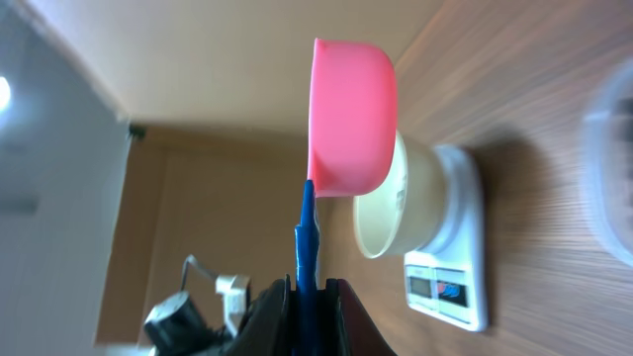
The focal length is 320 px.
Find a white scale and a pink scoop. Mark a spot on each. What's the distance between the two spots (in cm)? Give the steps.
White scale: at (445, 285), depth ~ 38.1 cm
Pink scoop: at (352, 87), depth ~ 12.9 cm
Difference across the image ~ 21.8 cm
Depth difference = 38.1 - 12.9 = 25.2 cm
Straight-line distance = sqrt(difference across the image**2 + depth difference**2) = sqrt(21.8**2 + 25.2**2) = 33.3 cm
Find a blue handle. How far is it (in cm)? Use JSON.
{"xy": [307, 230], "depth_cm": 9.1}
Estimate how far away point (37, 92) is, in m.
2.410
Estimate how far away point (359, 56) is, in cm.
13.2
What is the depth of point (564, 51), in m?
0.283
